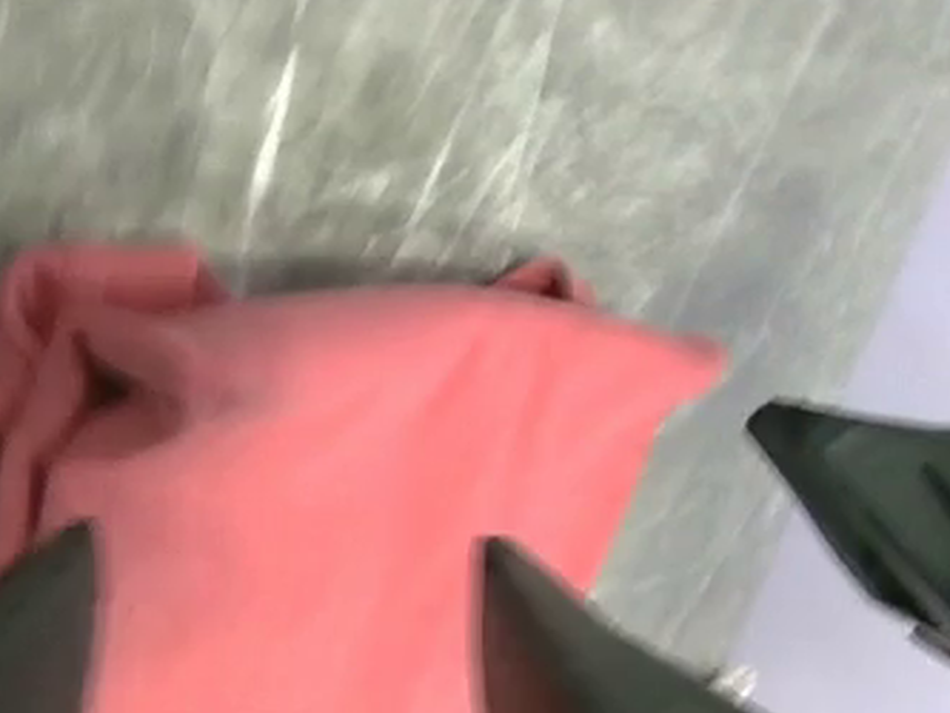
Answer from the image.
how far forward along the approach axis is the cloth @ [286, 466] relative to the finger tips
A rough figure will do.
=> 2 in.
